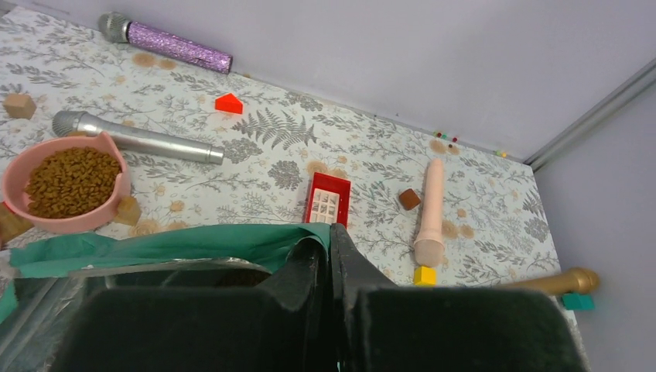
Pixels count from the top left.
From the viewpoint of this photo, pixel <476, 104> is 70.0 cm away.
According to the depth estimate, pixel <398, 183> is 64.1 cm from the camera.
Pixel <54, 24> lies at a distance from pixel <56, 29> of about 1.3 cm.
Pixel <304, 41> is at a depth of 62.1 cm.
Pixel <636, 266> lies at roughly 55.8 cm from the camera.
